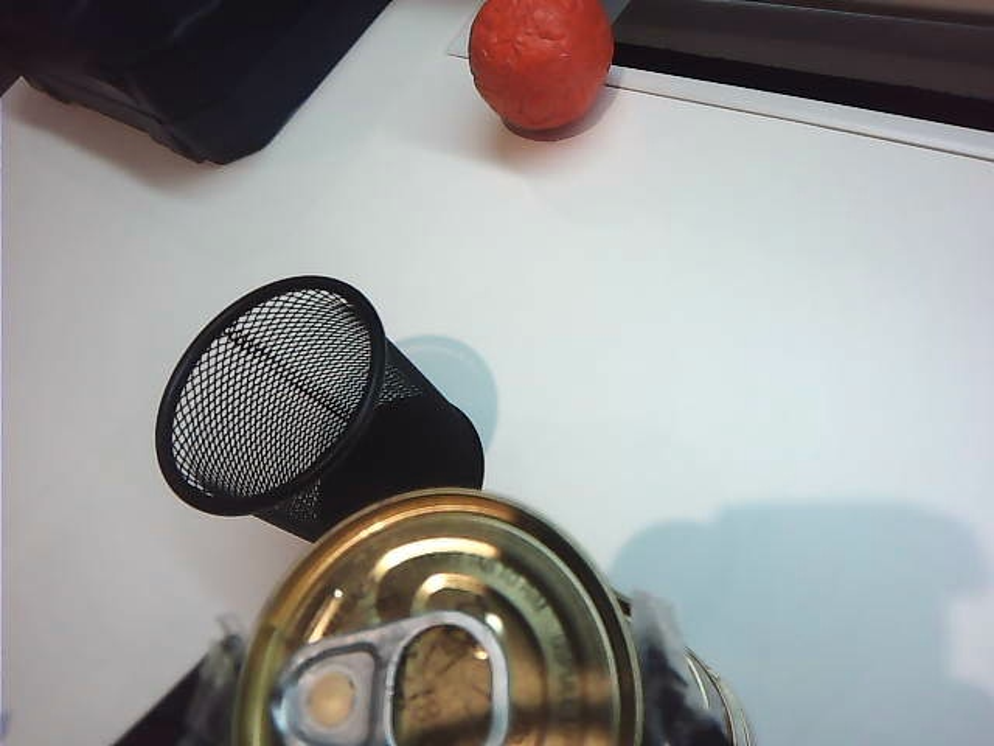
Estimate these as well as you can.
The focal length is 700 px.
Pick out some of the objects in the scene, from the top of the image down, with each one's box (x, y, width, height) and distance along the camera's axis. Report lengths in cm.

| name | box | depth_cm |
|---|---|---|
| red ball | [469, 0, 144, 131] | 34.4 |
| black plastic case | [0, 0, 388, 163] | 44.8 |
| black mesh pen holder | [155, 277, 328, 264] | 30.3 |

